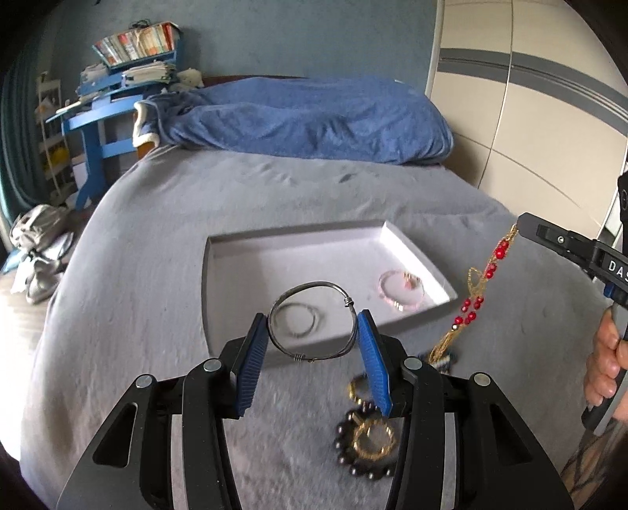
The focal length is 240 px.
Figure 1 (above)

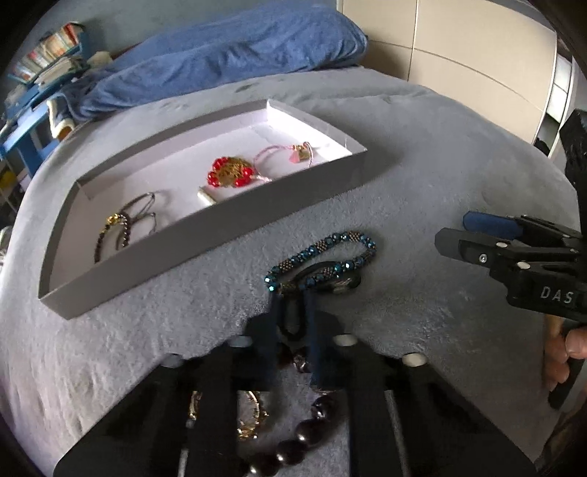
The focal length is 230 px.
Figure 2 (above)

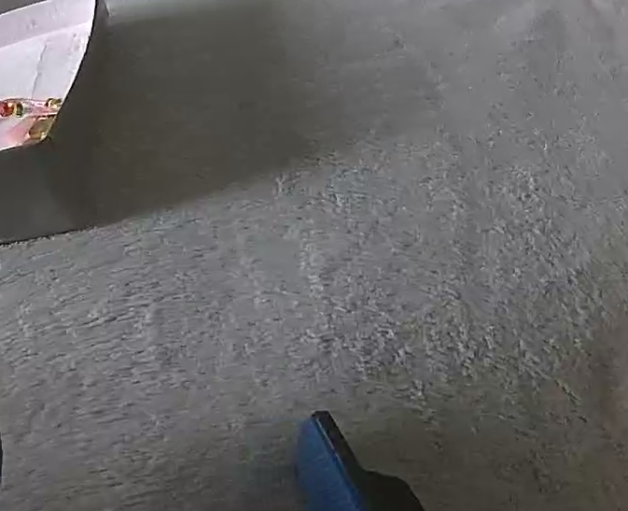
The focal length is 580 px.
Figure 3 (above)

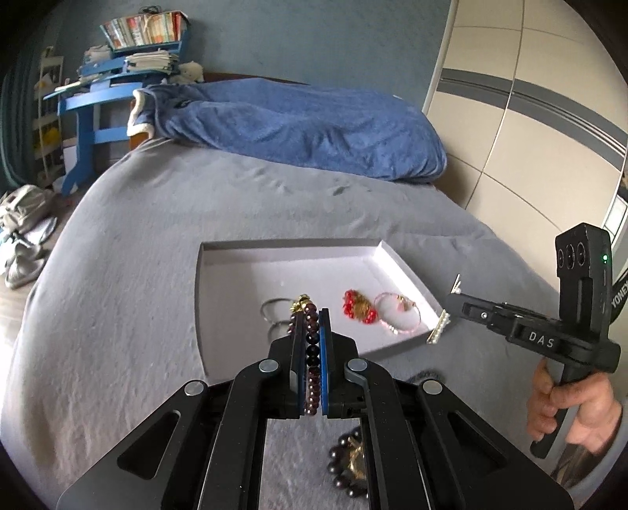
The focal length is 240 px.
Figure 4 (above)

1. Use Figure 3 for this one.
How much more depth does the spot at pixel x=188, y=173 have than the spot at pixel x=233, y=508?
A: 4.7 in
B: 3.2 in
B: 3.2 in
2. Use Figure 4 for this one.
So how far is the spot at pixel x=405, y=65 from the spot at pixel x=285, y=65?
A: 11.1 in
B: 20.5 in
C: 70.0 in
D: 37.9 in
D: 37.9 in
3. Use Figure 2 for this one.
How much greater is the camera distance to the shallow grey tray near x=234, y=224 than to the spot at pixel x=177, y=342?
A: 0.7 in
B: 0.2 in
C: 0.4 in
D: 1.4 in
D: 1.4 in
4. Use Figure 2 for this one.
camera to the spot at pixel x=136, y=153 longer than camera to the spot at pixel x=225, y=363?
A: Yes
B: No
A: Yes
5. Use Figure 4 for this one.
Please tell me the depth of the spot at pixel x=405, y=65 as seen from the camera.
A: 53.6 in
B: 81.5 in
A: 53.6 in
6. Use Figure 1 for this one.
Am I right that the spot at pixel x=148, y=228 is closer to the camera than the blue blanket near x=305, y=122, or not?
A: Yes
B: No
A: Yes
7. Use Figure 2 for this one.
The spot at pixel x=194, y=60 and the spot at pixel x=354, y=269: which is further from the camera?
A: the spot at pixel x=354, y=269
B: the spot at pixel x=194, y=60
B: the spot at pixel x=194, y=60
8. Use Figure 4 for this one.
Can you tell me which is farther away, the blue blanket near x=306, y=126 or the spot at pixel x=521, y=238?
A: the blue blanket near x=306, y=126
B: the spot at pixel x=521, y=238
B: the spot at pixel x=521, y=238
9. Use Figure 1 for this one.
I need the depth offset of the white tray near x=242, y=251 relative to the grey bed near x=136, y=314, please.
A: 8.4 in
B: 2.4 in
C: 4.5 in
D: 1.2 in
C: 4.5 in
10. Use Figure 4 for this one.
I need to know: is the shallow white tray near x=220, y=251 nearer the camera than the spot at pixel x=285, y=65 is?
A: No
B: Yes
B: Yes
